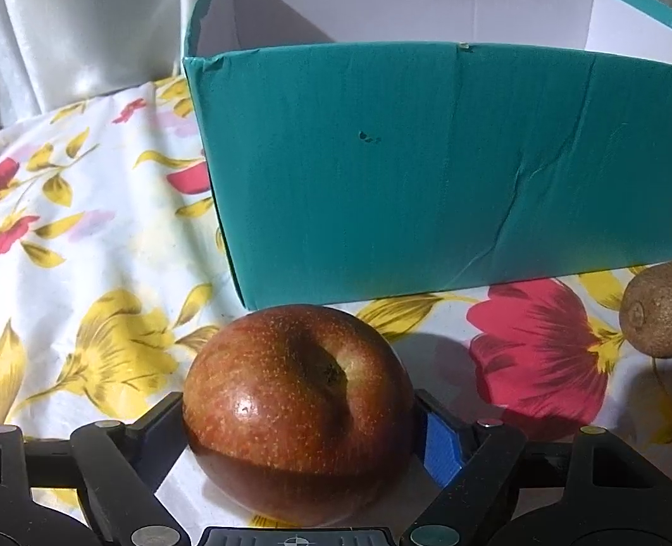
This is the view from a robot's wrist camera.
Please tell me whether the red apple near (293, 407) or the teal box near (420, 173) is farther from the camera.
the teal box

Which one is farther, camera-wise: the spot at pixel (421, 188) or the spot at pixel (48, 65)?
the spot at pixel (48, 65)

So how far is the teal box near (420, 173) from the red apple near (293, 407)? Use inches.
3 inches

What is the distance between the camera and the spot at pixel (138, 161)? Use inches.
11 inches

Which one is farther, camera-wise: the spot at pixel (259, 159) or the spot at pixel (30, 219)?
the spot at pixel (30, 219)

How far away does the spot at pixel (635, 107) sit from the point where this was shot? Use inches.
5 inches

Estimate the camera's range to the spot at pixel (297, 309). Use inches.
5 inches

